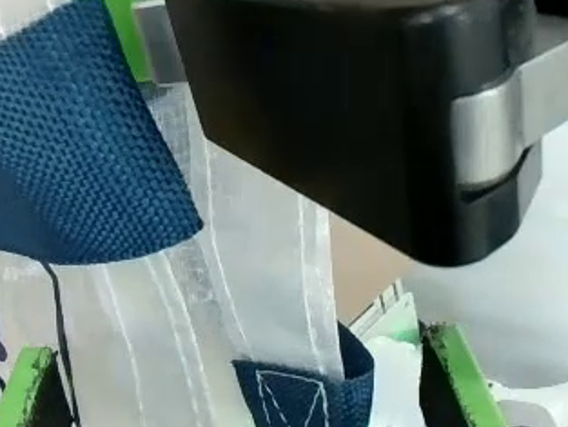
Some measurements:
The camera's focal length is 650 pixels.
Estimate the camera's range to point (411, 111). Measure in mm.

About 68 mm from the camera.

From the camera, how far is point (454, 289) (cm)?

I'd say 92.1 cm.

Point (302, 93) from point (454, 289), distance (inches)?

My estimate is 34.8 in.

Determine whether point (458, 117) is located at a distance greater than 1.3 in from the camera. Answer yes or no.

Yes.

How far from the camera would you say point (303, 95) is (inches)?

Looks like 3.2 in.

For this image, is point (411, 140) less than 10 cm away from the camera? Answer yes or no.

Yes.

